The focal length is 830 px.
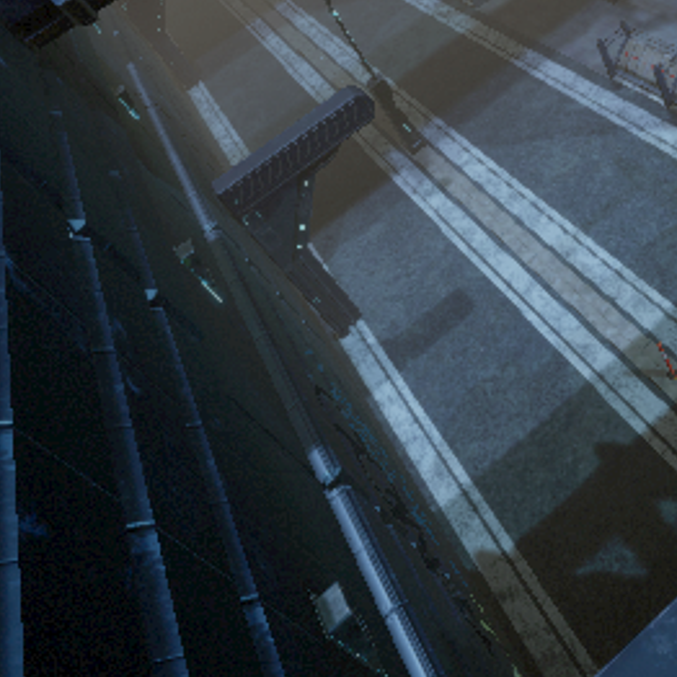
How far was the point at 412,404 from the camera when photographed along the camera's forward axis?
58.0 feet

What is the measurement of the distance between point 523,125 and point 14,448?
63.3 feet

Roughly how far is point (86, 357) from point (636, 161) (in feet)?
52.1

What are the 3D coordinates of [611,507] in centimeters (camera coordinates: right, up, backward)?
(456, -271, -1407)

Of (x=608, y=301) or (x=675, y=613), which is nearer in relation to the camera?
(x=675, y=613)

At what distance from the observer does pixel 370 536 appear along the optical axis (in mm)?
9009

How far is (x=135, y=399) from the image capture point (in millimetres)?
5498

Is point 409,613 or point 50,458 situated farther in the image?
point 409,613

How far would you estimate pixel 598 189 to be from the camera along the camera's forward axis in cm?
1826

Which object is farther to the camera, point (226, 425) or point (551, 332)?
point (551, 332)

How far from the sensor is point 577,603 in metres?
13.6

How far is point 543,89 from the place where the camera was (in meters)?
21.6

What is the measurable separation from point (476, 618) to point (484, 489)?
4.70m

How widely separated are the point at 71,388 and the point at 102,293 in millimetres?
1644

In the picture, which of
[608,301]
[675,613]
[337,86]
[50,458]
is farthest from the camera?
[337,86]

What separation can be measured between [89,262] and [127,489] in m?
2.39

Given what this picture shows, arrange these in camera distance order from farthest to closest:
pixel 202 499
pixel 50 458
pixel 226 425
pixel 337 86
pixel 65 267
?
1. pixel 337 86
2. pixel 226 425
3. pixel 65 267
4. pixel 202 499
5. pixel 50 458

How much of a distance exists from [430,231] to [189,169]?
6.83 meters

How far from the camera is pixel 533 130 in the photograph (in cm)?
2075

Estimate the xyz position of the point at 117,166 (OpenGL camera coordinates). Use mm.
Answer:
(-2467, 2032, -9830)

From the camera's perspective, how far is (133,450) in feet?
16.4

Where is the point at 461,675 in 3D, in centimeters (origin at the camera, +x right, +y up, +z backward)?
(120, -294, -832)

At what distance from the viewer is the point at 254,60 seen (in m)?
32.3
